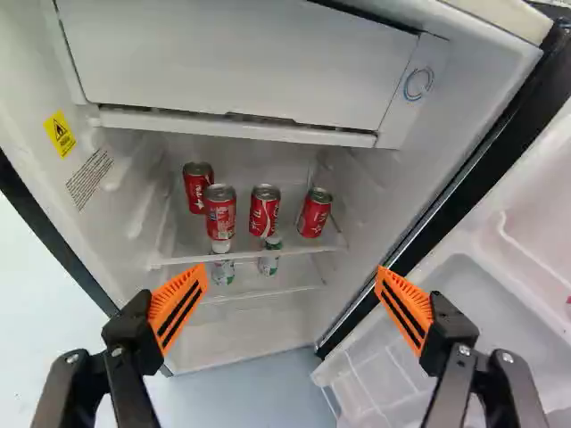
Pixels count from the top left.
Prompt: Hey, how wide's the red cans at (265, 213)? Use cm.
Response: 5.2 centimetres

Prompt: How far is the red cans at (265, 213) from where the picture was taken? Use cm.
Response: 41.2 centimetres

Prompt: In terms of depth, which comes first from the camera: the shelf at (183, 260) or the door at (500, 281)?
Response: The door

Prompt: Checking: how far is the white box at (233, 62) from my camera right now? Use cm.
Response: 20.0 centimetres

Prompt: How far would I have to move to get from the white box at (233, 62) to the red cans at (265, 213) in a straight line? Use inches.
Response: 9.9 inches

